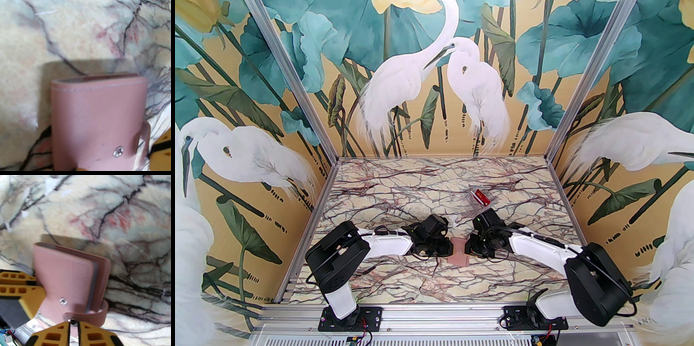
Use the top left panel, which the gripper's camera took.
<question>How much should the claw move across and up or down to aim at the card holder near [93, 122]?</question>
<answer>0.8in to the right, 1.3in up</answer>
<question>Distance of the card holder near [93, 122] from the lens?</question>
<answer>around 3.2in</answer>
